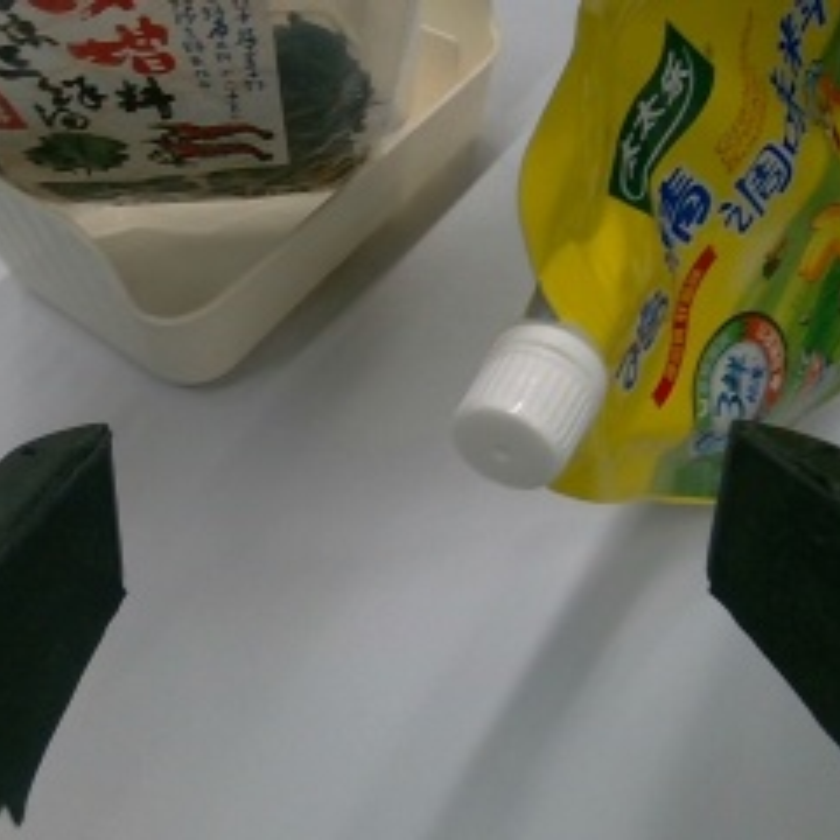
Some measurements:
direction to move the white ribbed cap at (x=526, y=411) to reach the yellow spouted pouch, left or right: right
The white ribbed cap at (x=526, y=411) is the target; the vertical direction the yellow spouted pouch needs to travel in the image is down.
